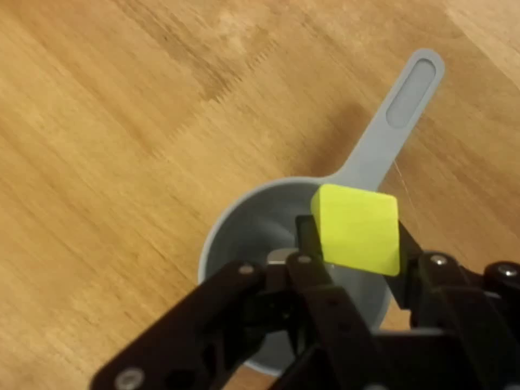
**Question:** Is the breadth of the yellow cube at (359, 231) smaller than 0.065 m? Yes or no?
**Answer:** yes

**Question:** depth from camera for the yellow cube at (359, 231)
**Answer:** Approximately 148 mm.

